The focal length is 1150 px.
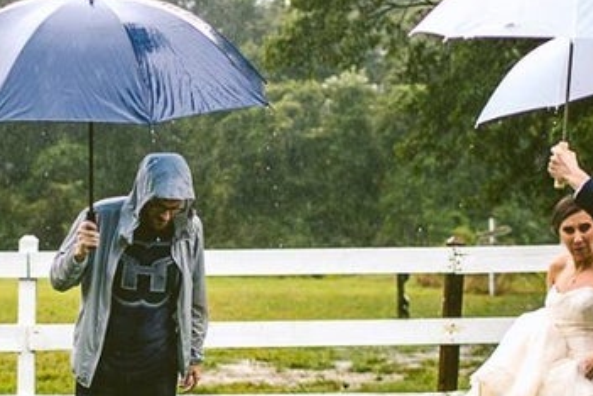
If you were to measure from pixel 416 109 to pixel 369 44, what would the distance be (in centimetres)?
171

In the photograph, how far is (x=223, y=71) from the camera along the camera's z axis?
5.03 metres

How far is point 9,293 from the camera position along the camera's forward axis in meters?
25.2

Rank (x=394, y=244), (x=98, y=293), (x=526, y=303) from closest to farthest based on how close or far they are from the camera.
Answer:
(x=98, y=293), (x=526, y=303), (x=394, y=244)

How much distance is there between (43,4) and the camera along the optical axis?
5.04 metres

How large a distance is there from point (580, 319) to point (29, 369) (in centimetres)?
400

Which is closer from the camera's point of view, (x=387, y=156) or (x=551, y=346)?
(x=551, y=346)

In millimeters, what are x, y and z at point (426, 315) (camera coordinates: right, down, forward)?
(2292, 2088, 20603)

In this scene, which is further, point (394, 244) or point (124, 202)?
point (394, 244)

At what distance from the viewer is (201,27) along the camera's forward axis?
525cm

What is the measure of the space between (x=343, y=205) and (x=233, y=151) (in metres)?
5.07

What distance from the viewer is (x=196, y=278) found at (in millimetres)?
5378

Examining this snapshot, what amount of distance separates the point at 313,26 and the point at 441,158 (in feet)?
13.0

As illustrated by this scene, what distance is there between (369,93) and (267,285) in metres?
19.8

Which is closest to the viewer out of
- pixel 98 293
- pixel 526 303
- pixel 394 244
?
pixel 98 293

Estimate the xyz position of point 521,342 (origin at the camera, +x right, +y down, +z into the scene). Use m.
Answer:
(1.02, 0.67, 5.37)

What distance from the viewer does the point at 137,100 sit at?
4605mm

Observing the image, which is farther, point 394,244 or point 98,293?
point 394,244

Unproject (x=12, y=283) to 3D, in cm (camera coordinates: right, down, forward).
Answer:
(-783, 234, 3106)

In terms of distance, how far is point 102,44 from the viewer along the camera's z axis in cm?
475

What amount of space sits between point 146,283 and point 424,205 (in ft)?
132

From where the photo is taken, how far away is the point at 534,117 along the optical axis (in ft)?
69.4

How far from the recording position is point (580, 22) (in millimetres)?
4772
